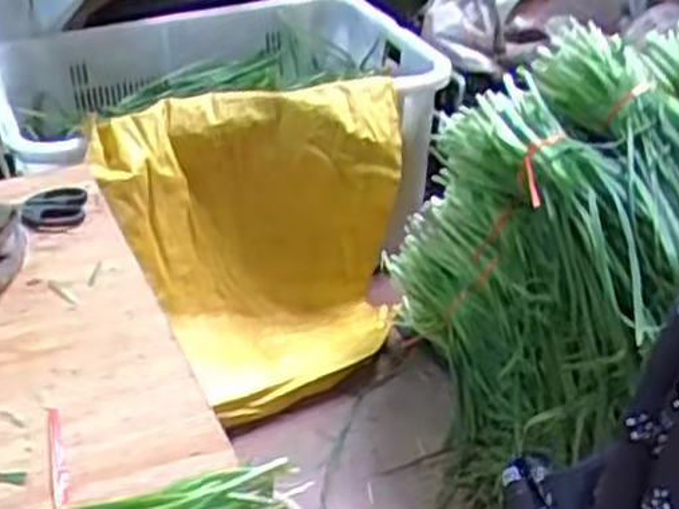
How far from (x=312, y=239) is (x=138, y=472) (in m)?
0.992

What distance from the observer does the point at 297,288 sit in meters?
1.552

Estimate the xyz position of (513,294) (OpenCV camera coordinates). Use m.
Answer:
(0.218, 0.050, 1.196)

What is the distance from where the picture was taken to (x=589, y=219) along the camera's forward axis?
3.482ft

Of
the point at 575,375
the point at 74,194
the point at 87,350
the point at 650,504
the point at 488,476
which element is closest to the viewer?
the point at 650,504

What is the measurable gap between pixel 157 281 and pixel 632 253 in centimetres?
67.3

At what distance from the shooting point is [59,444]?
572 mm

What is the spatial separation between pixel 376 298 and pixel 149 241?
46.2cm

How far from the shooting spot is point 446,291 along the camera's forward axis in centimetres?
140.5

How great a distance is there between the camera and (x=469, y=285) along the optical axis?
1.315 m

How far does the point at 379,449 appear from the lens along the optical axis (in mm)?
1342

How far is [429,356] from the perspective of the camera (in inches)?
60.92

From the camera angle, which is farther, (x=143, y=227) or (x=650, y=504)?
(x=143, y=227)

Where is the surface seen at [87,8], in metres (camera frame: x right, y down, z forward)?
(-0.517, -0.505, 1.931)

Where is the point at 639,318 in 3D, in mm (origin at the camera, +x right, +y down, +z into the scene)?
(313, 66, 1000)

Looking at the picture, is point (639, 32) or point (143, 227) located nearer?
point (143, 227)

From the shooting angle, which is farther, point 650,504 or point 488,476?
point 488,476

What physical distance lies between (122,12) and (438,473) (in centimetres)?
120.2

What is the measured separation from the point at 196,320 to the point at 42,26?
2.764ft

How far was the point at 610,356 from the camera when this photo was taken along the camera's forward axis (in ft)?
3.376

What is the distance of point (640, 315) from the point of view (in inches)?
39.40

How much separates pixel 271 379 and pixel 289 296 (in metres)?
0.192

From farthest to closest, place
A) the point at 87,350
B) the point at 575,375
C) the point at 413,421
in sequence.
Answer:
the point at 413,421, the point at 575,375, the point at 87,350
